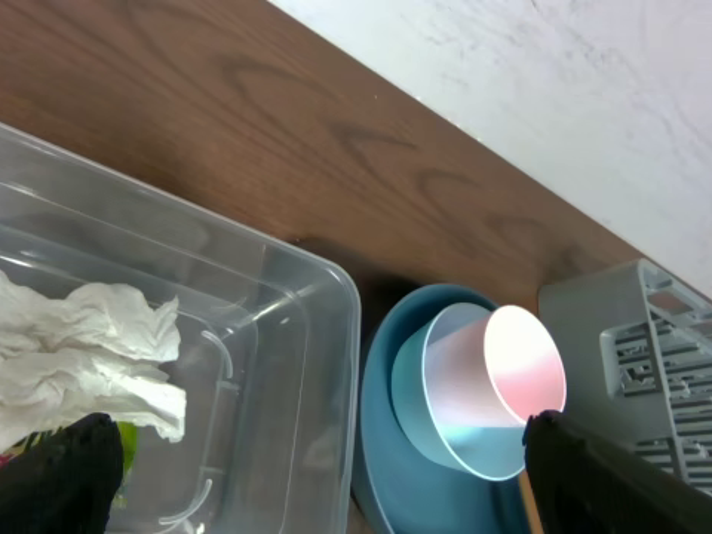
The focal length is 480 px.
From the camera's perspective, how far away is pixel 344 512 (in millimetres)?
183

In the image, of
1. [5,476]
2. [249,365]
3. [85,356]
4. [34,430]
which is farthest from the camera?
[249,365]

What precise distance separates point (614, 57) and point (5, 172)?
491 mm

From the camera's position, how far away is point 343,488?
0.185 metres

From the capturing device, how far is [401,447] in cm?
33.6

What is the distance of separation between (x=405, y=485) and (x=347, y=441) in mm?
160

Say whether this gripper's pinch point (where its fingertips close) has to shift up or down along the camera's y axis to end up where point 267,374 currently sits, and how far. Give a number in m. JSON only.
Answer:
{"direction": "down", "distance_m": 0.024}

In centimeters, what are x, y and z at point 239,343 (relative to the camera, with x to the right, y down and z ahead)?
(-6.9, 4.5, 28.1)

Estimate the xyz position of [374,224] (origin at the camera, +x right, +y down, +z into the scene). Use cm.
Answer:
(1.5, -3.5, 40.4)

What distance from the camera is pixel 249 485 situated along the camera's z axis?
240 millimetres

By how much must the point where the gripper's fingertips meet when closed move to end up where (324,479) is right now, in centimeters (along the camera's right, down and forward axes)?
(-0.5, 5.1, 9.7)

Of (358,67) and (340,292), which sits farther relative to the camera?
(358,67)

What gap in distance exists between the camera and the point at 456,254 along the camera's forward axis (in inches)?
18.01

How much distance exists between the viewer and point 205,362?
0.873 ft

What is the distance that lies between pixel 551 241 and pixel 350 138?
29.0 centimetres

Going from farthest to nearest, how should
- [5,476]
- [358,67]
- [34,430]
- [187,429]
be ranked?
1. [358,67]
2. [187,429]
3. [34,430]
4. [5,476]

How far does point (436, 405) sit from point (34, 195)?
24.7 cm

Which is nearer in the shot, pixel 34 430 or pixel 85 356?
pixel 34 430

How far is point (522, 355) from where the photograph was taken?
12.40 inches

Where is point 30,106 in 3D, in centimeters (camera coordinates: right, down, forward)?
(-18.8, -9.3, 26.2)

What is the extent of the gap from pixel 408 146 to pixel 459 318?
20.1 cm

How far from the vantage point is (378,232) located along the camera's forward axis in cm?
40.3

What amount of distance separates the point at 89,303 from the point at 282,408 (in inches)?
4.08

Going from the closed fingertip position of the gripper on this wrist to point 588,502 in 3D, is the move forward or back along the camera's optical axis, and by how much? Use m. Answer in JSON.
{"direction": "back", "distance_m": 0.020}

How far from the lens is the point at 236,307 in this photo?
0.274 metres

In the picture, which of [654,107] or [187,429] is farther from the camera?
[654,107]

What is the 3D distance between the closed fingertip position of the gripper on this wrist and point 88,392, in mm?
150
